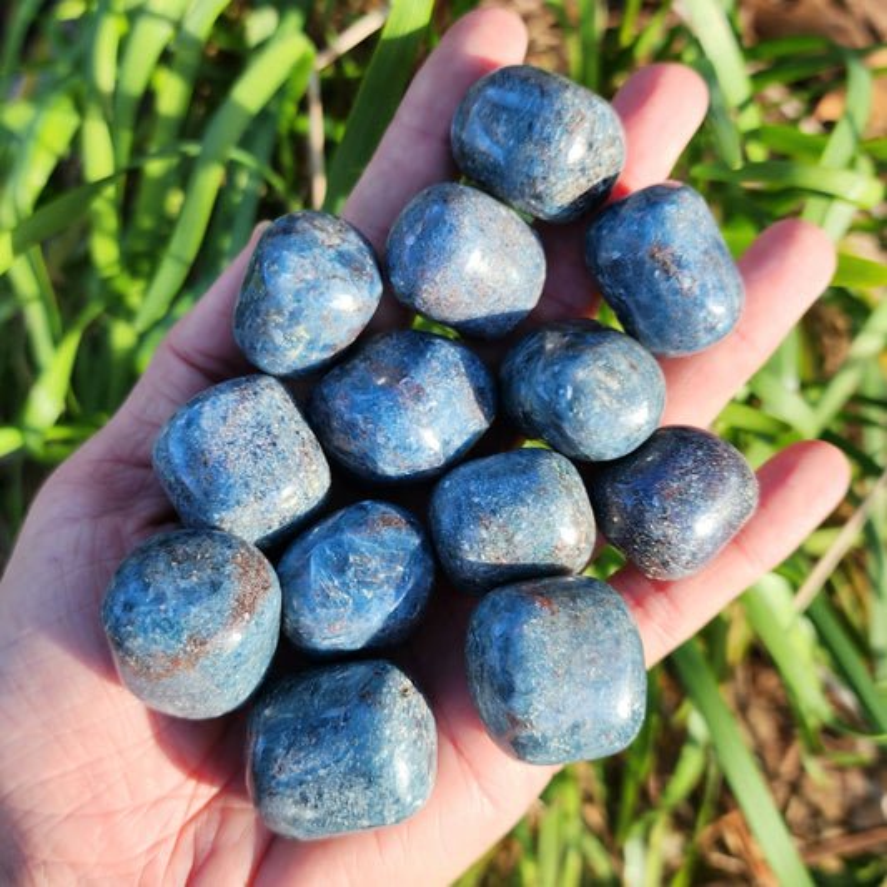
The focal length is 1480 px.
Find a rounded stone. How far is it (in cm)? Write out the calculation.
Location: (556, 669)
Endpoints: (515, 583), (601, 756)
Size in pixels = sqrt((601 - 515)^2 + (756 - 583)^2) = 193 px
Physical size: about 3.2 cm
Depth = focal length * physical size / size in pixels = 1480 * 3.2 / 193 = 24.5 cm
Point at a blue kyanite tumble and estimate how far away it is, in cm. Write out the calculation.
Location: (193, 621)
Endpoints: (178, 716), (207, 530)
Size in pixels = sqrt((207 - 178)^2 + (716 - 530)^2) = 188 px
Physical size: about 3.1 cm
Depth = focal length * physical size / size in pixels = 1480 * 3.1 / 188 = 24.4 cm
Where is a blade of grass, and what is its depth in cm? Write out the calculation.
Location: (215, 157)
Endpoints: (138, 330), (295, 34)
Size in pixels = sqrt((295 - 138)^2 + (330 - 34)^2) = 335 px
Physical size: about 6.8 cm
Depth = focal length * physical size / size in pixels = 1480 * 6.8 / 335 = 30.0 cm
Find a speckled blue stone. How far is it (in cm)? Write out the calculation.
Location: (340, 751)
Endpoints: (248, 784), (433, 718)
Size in pixels = sqrt((433 - 248)^2 + (784 - 718)^2) = 196 px
Physical size: about 3.3 cm
Depth = focal length * physical size / size in pixels = 1480 * 3.3 / 196 = 24.9 cm
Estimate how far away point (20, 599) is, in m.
0.264
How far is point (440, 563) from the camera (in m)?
0.271
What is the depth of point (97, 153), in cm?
30.5
